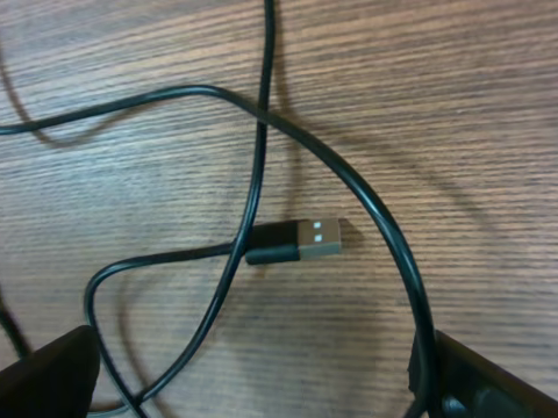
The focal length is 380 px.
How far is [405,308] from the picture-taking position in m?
0.114

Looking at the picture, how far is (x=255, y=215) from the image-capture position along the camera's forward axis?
12.1 cm

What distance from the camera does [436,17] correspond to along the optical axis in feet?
0.367

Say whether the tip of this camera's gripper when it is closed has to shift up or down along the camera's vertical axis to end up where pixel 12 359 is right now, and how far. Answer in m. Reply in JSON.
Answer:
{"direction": "down", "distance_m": 0.027}

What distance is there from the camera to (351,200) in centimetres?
11.7

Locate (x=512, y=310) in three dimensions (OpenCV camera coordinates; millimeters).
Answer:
(65, 28, 107)

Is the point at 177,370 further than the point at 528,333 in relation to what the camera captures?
Yes

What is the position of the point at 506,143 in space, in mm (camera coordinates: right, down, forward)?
(63, -18, 108)

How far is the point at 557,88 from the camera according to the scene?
10.5cm

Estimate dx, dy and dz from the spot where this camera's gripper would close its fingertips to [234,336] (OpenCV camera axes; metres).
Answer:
(-0.010, 0.008, 0.031)

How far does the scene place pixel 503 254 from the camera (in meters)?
0.108

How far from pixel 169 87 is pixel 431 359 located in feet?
0.378

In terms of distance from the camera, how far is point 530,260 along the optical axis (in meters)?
0.106

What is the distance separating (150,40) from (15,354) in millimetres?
136

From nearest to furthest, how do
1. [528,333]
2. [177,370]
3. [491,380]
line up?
[491,380]
[528,333]
[177,370]

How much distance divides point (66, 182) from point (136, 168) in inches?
1.25

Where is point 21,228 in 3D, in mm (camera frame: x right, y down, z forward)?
(-105, 8, 147)

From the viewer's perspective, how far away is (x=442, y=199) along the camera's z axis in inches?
4.39

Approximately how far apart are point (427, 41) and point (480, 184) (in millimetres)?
45

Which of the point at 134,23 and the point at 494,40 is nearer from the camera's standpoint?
the point at 494,40

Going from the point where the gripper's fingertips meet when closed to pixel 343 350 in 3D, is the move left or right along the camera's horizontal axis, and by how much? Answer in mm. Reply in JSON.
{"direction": "right", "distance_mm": 25}

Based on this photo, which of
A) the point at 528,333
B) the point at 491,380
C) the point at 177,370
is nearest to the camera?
the point at 491,380

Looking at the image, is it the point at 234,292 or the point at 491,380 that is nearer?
the point at 491,380

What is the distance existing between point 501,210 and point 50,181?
157 millimetres

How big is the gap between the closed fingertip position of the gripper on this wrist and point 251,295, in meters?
0.031

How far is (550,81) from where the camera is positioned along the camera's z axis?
0.105 m

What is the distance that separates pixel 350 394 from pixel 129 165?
108mm
